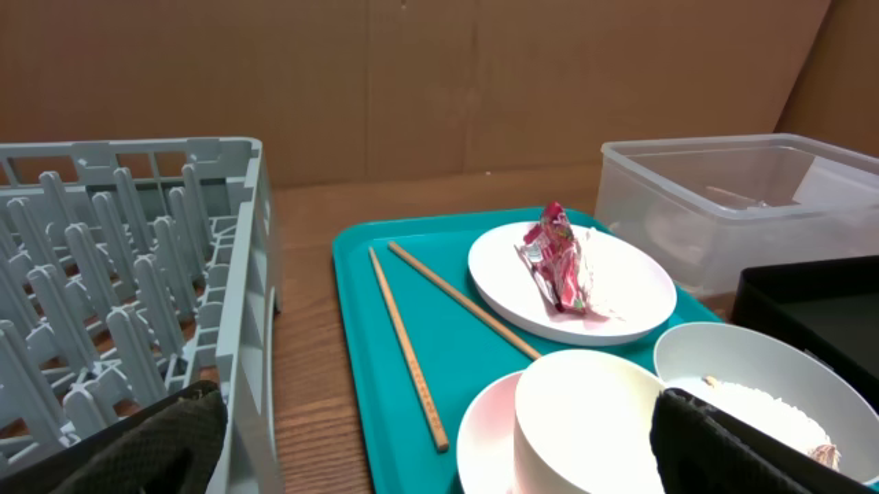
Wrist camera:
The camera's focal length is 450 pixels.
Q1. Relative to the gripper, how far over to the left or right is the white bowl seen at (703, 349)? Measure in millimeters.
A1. Should be 190mm right.

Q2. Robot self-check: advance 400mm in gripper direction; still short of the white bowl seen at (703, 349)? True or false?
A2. False.

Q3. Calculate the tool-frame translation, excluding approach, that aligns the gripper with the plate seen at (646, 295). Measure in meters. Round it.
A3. Move 0.18m right and 0.14m down.

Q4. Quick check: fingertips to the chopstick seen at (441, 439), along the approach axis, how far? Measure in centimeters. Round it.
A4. About 12cm along the axis.

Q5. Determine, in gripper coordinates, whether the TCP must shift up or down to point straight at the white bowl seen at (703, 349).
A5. Move the gripper down.

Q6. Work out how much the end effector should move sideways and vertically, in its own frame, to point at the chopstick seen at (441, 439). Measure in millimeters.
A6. Shift 1mm right and 150mm down.

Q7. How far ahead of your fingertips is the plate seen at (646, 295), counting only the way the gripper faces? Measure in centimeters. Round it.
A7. 26cm.

